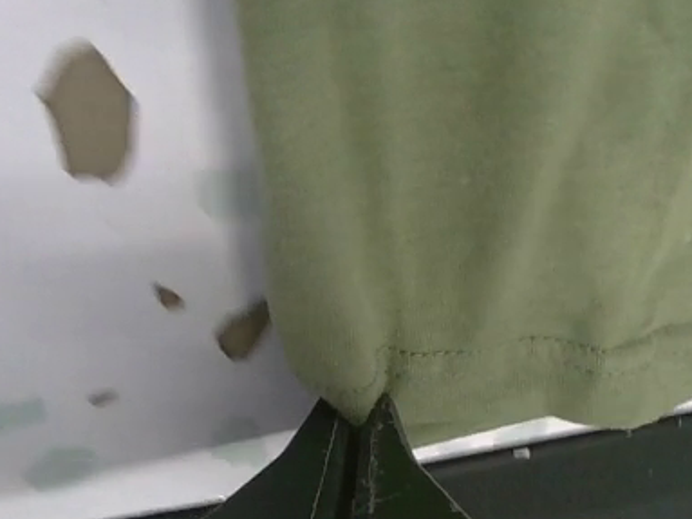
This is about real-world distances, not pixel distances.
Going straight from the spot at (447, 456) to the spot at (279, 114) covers 10 centimetres.
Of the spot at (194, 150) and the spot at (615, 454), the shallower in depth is the spot at (194, 150).
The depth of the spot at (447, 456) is 17 centimetres.
